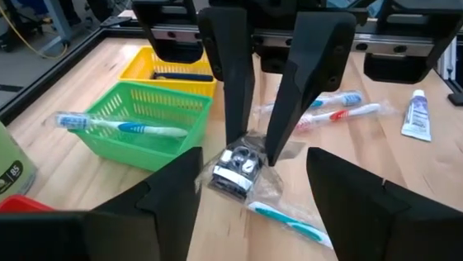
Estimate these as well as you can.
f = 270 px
Query: Jaw opening for the short white toothpaste tube at (x=416, y=125) (millimeters)? Return JSON.
Result: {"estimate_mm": 33}
Query: Out of the toothbrush at (x=304, y=230) and the green tray, which is closer in? Return JSON.
Result: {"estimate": "toothbrush"}
Query: Can you measure the short white toothpaste tube at (x=416, y=125) to the toothbrush at (x=304, y=230) (millimeters)? Return JSON.
Result: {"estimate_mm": 249}
